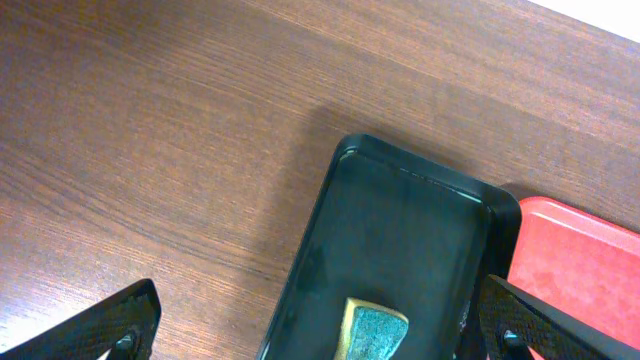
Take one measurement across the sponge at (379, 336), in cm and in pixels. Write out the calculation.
Real size ≈ 5.3 cm
Endpoints: (341, 328), (401, 341)
Size in the image = √((401 - 341)² + (341 - 328)²) = 61 px
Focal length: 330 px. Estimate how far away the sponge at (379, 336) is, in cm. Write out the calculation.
Depth = focal length × real size / size in the image = 330 × 5.3 / 61 = 28.7 cm
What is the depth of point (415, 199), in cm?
33.6
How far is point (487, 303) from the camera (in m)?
0.091
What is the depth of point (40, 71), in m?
0.325
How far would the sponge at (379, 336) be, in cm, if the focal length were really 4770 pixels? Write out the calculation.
Depth = focal length × real size / size in the image = 4770 × 5.3 / 61 = 414.4 cm
